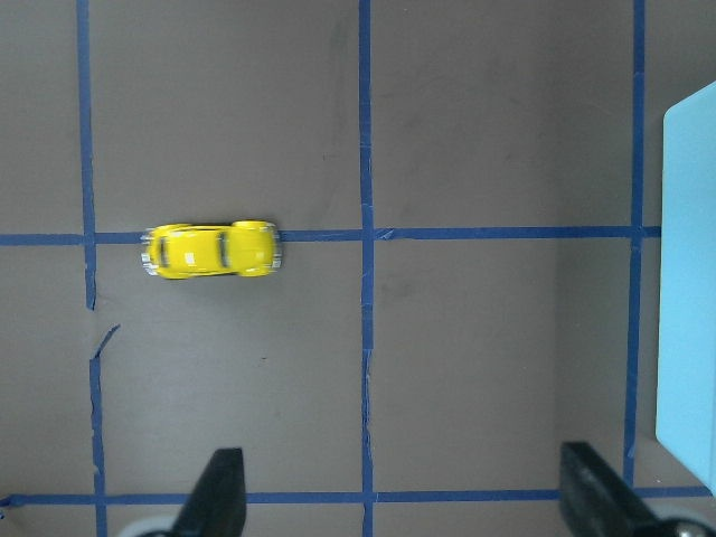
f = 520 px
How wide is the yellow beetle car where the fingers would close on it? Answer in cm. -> About 4.1 cm.
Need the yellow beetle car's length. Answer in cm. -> About 12.2 cm.
